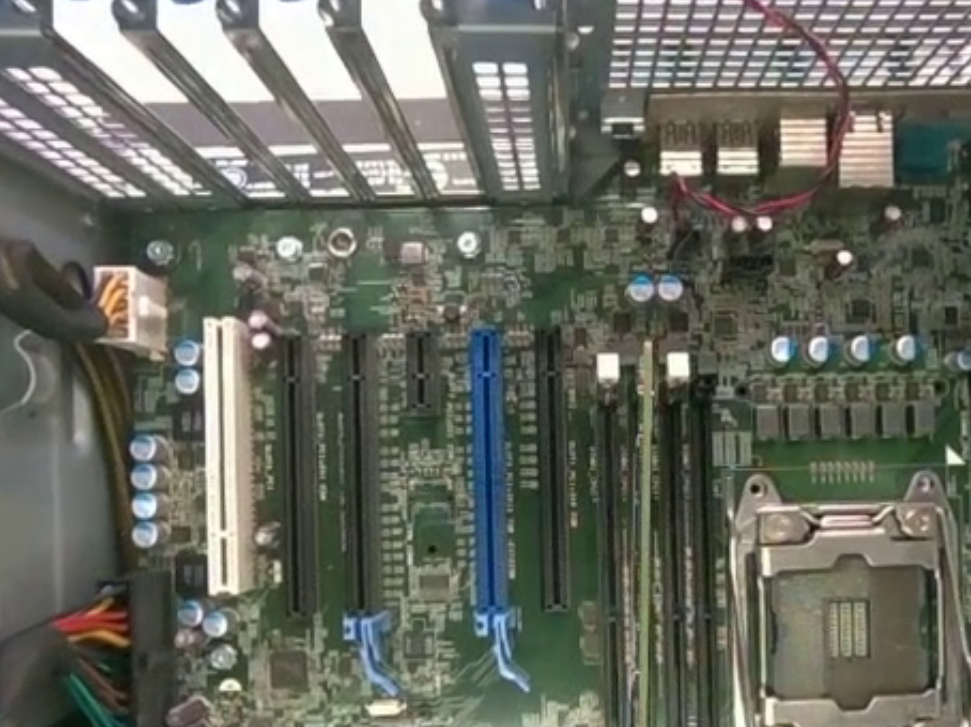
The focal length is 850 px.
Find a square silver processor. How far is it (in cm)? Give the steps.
Pixel: (854, 668)
Endpoints: (735, 633), (961, 621)
Size in pixels = √((961 - 735)² + (633 - 621)²) = 226 px
Real size ≈ 7.6 cm
Depth = focal length × real size / size in pixels = 850 × 7.6 / 226 = 28.6 cm
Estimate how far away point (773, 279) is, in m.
0.278
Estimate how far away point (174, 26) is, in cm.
16.8
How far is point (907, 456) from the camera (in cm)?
27.9
